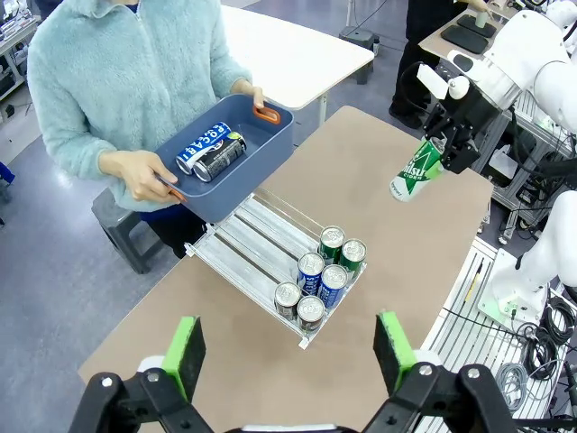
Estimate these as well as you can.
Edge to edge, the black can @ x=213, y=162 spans five centimetres.
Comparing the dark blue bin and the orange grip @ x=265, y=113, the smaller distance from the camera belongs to the dark blue bin.
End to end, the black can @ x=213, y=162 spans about twelve centimetres.
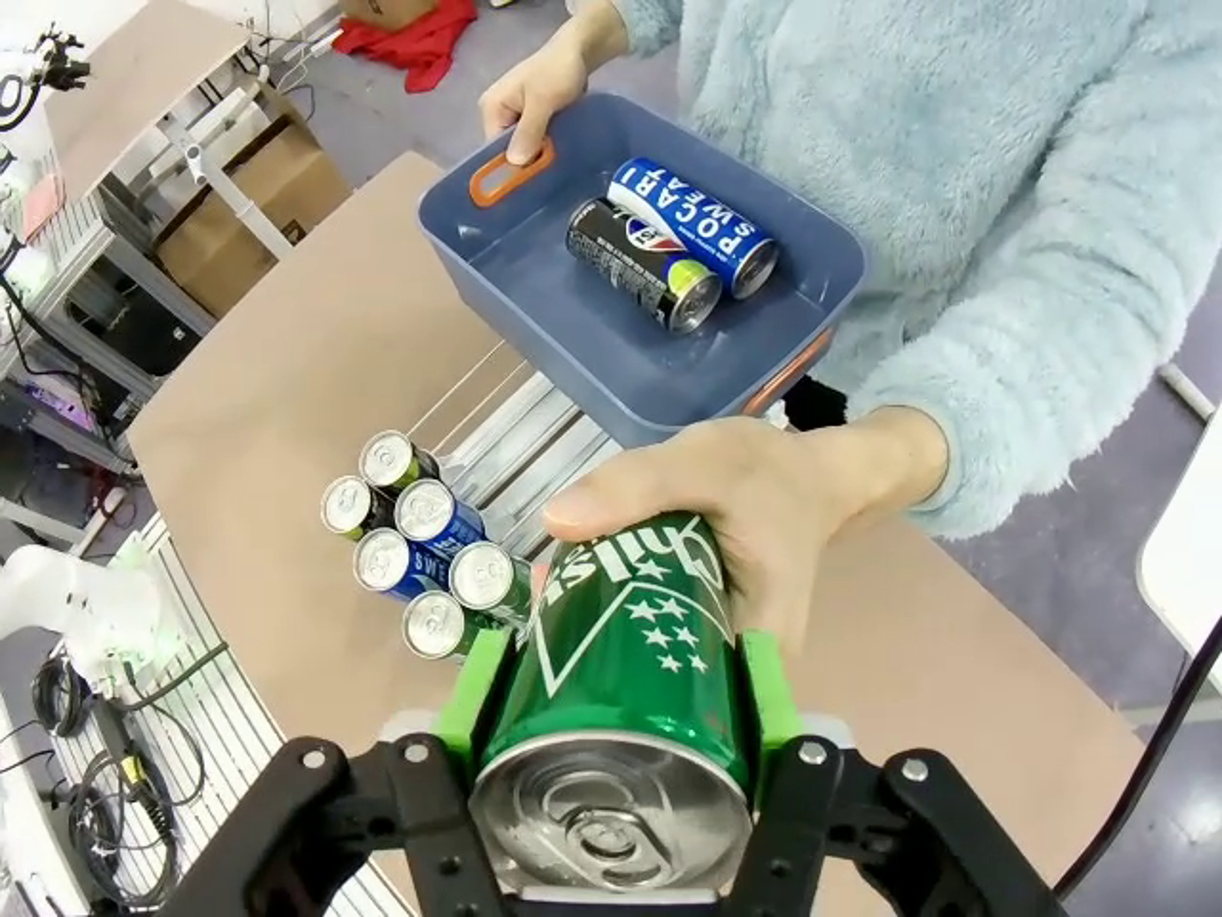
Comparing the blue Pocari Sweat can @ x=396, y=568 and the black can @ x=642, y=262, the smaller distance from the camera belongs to the black can.
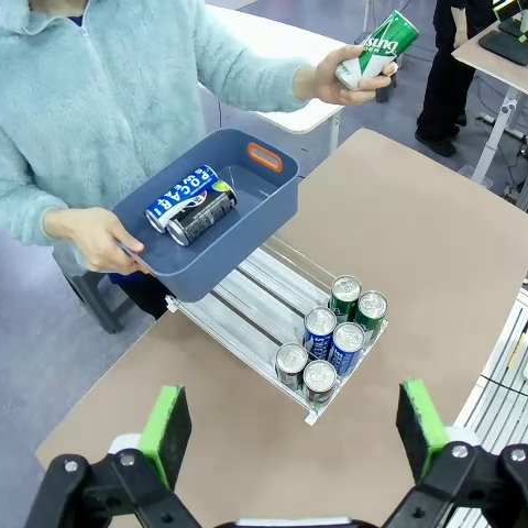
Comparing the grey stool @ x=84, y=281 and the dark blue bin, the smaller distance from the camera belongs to the dark blue bin.
